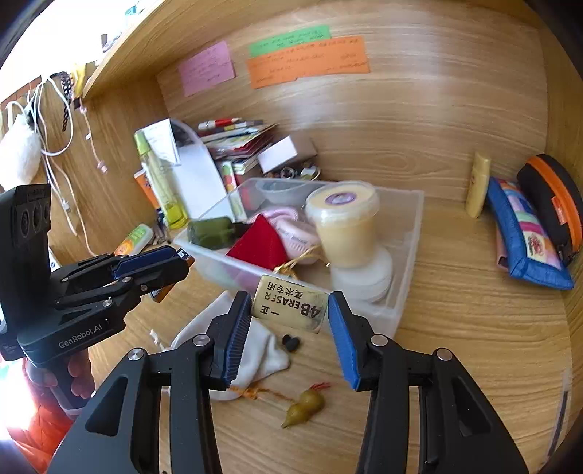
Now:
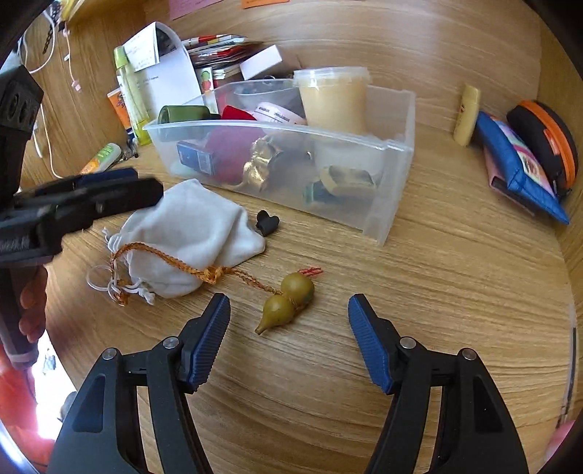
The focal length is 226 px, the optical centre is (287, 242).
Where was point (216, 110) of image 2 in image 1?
[240, 211]
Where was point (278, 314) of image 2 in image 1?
[298, 417]
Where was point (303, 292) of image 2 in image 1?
[315, 404]
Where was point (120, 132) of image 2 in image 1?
[150, 211]
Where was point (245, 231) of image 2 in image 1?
[273, 352]
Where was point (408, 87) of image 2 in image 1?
[420, 163]
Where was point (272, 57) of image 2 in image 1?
[287, 150]
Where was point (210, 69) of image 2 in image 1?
[229, 163]
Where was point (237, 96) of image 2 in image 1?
[259, 190]
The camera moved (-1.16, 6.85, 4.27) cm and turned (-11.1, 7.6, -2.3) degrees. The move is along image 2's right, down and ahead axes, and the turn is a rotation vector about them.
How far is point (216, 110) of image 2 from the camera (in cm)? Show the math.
Same point in image 1: (240, 211)
Lens distortion: too large to triangulate
Depth ≈ 26.8 cm
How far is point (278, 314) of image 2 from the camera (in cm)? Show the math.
Same point in image 1: (298, 417)
Lens distortion: too large to triangulate
Depth ≈ 11.5 cm
